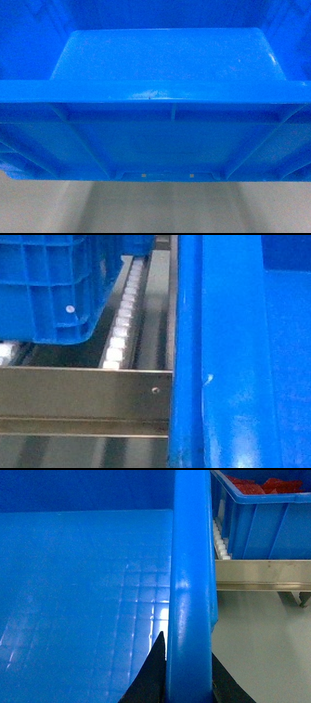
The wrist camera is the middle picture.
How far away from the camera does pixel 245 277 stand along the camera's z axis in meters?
0.107

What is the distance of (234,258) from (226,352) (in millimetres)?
29

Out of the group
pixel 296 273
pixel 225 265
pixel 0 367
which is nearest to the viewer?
pixel 225 265

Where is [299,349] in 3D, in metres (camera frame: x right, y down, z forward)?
(0.095, -0.002, 0.283)

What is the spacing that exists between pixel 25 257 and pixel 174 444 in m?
0.505

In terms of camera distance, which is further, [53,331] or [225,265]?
[53,331]

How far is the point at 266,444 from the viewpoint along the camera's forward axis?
82 mm

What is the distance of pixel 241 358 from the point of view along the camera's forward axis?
9.3cm

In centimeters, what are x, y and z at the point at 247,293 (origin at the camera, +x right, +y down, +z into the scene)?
(2.2, -1.4, 10.4)

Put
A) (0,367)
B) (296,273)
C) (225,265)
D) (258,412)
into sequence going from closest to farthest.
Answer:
(258,412) < (225,265) < (296,273) < (0,367)

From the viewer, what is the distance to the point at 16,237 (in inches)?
21.39

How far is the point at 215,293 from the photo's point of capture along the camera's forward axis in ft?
0.342

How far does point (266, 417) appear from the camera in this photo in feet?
0.281

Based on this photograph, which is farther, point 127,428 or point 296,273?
point 127,428

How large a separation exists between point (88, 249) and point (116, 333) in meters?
0.131

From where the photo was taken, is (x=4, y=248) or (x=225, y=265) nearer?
(x=225, y=265)

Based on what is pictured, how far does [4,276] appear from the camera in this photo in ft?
1.871

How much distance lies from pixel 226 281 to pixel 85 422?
490mm

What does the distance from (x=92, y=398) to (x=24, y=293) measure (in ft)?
0.524

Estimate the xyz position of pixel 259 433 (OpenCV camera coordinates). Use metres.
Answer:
(0.020, 0.016, 0.084)

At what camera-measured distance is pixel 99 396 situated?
54.6 centimetres

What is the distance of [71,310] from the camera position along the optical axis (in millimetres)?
594

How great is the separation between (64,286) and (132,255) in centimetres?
44.9
